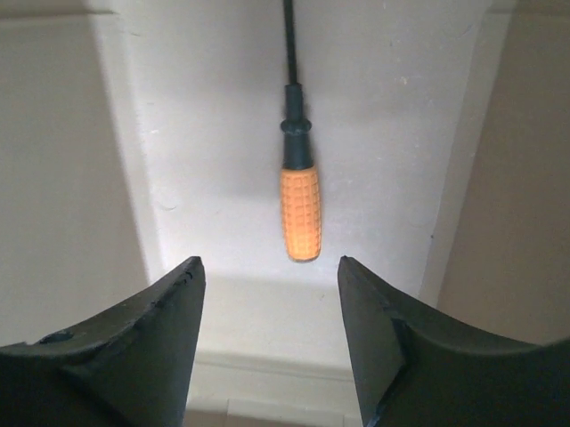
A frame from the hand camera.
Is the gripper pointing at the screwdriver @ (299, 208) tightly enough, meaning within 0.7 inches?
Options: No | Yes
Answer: No
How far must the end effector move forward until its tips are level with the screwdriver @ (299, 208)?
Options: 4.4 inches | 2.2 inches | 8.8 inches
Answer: 2.2 inches
